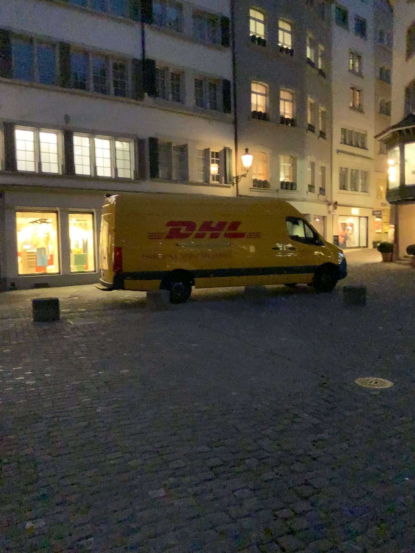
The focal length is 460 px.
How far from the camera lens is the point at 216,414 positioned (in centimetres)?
351

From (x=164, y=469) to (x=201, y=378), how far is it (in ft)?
5.99

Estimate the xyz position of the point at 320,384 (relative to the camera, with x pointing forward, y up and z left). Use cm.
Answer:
(415, -104, -103)

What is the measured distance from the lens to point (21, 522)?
7.28ft

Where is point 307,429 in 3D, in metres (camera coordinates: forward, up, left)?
(3.18, -1.11, -0.70)

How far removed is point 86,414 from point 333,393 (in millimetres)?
2044

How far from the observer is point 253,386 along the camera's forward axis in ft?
13.7

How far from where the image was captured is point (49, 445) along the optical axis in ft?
10.1

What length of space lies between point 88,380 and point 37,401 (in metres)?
0.64

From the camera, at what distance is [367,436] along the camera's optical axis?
3041 millimetres

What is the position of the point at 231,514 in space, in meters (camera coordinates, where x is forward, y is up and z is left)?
(2.25, -1.20, -0.12)

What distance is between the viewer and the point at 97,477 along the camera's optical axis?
2.62 m

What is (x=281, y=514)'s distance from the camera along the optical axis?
7.33 feet

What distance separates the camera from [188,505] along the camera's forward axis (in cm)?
232

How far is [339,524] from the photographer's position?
2.14 metres
